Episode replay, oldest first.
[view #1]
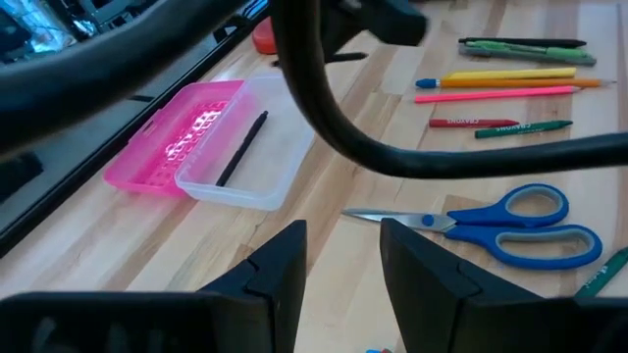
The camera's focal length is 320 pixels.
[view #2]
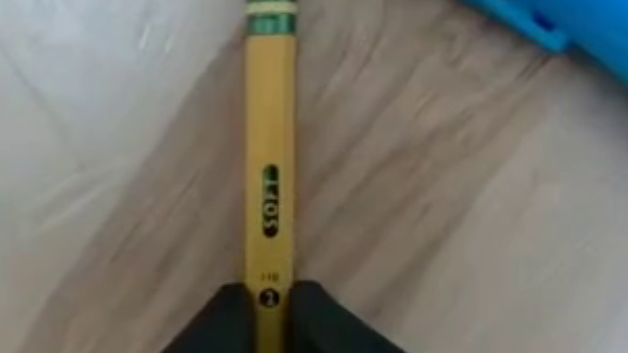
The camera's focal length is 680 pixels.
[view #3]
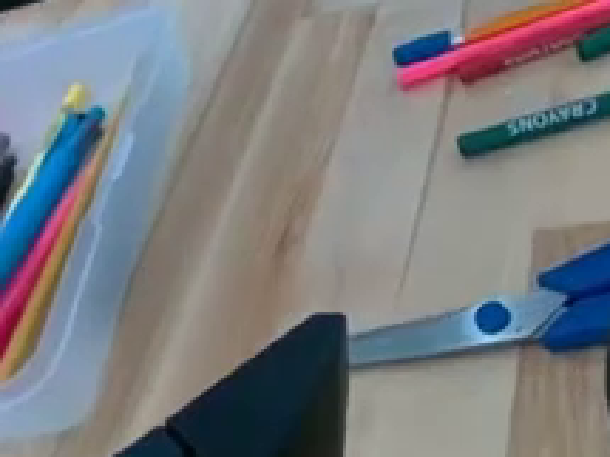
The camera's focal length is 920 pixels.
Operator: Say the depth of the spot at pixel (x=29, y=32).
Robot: About 57.5cm
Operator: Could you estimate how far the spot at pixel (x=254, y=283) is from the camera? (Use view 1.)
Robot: About 6.4cm
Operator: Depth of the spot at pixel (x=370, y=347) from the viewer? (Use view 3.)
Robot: About 29.1cm
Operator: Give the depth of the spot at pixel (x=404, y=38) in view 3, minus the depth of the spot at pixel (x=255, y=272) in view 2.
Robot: 29.8cm
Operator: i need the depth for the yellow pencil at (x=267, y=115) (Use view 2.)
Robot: About 9.1cm
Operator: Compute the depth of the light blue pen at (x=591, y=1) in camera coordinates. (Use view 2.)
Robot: About 9.1cm
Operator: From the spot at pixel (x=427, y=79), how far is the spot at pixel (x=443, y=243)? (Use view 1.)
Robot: About 23.4cm
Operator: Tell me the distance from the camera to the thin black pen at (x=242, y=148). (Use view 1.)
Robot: About 40.6cm
